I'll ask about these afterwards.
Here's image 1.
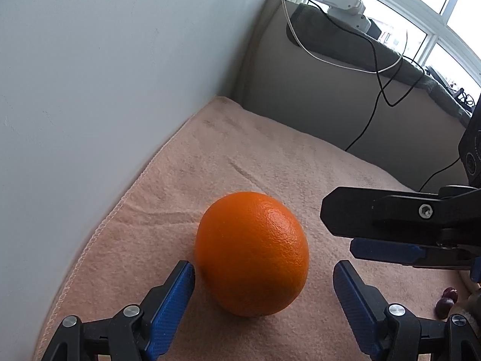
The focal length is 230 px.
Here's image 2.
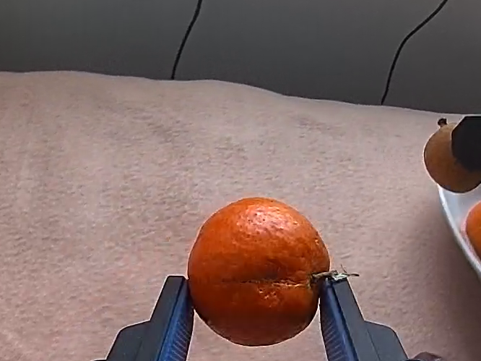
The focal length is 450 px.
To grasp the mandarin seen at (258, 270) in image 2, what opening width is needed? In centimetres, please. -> 3.4
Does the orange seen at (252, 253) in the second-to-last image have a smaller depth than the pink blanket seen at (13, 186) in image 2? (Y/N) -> Y
